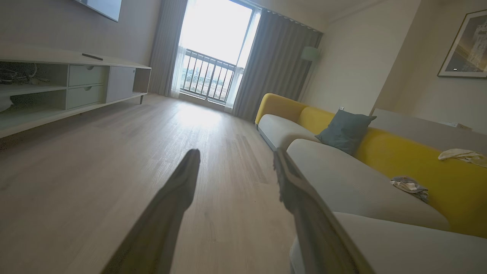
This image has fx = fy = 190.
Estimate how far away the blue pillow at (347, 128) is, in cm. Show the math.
Real size ≈ 36.3 cm
Endpoints: (332, 119), (363, 138)
Apparent size = √((363 - 332)² + (138 - 119)²) = 36 px
Distance = focal length × real size / apparent size = 190 × 36.3 / 36 = 191.6 cm
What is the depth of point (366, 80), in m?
2.458
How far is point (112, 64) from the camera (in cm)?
146.5
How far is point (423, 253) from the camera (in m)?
0.528
